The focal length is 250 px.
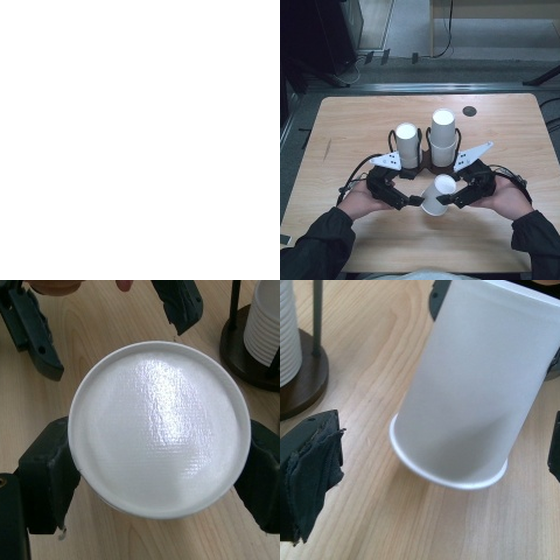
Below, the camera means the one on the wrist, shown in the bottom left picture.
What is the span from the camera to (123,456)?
0.08 meters

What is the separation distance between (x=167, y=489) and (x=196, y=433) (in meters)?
0.02

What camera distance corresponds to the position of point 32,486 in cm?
6.8

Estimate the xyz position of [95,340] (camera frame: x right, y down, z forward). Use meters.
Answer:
(-0.052, -0.093, 0.292)

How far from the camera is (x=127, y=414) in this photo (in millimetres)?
81

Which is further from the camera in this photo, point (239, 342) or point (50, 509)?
point (239, 342)

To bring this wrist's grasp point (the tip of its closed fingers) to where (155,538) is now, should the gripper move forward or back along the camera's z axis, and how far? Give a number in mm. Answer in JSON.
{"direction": "forward", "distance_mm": 73}

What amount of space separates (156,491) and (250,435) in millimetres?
32

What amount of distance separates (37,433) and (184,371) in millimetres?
201

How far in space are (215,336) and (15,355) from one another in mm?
234

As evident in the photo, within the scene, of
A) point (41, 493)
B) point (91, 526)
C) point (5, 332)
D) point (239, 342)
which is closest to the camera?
point (41, 493)

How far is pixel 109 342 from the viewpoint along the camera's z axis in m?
0.29

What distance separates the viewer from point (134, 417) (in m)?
0.08

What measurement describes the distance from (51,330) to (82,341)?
0.165 ft

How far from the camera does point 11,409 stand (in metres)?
0.27

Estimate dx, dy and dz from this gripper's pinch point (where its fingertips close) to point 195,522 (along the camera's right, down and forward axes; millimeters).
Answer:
(36, 68, 74)

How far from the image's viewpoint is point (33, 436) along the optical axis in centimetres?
24.5

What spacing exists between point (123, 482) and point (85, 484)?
0.15 meters

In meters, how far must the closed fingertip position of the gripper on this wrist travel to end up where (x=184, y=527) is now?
0.11

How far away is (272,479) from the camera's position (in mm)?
72

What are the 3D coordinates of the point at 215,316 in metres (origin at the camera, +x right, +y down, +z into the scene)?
(0.082, -0.112, 0.278)

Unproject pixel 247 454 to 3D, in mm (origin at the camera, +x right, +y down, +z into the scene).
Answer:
(32, 10, 75)

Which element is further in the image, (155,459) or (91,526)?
(91,526)

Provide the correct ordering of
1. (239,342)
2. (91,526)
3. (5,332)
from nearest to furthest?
(91,526)
(239,342)
(5,332)

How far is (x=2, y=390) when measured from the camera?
0.922 ft

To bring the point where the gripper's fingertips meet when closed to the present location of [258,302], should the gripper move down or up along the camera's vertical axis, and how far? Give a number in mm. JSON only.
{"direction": "up", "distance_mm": 96}

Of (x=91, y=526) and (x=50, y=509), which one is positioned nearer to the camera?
(x=50, y=509)
